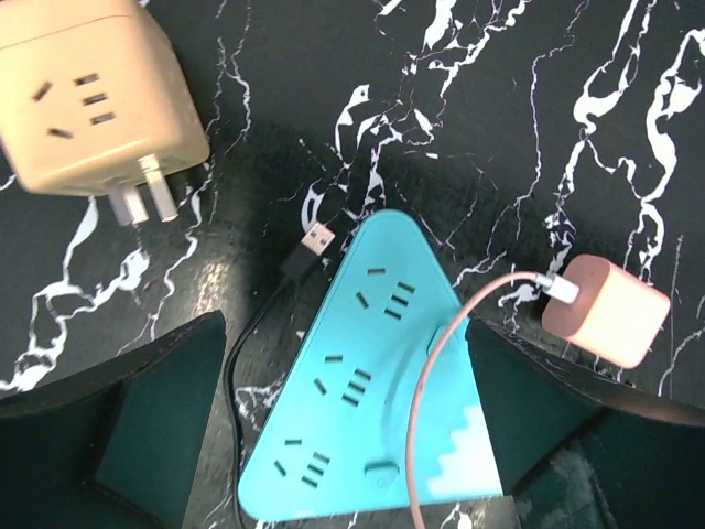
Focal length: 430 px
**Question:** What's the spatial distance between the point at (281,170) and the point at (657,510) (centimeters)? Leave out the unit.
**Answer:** 18.0

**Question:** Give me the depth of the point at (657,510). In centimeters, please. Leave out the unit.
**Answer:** 6.4

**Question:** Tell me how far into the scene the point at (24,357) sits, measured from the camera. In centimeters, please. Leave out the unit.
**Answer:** 20.2

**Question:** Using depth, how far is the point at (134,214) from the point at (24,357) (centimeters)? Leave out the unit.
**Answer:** 9.8

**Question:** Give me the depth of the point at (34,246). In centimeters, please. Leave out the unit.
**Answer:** 19.6

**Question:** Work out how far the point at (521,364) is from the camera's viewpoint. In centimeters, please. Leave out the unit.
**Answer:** 10.5

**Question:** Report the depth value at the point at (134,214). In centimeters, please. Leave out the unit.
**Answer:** 17.3

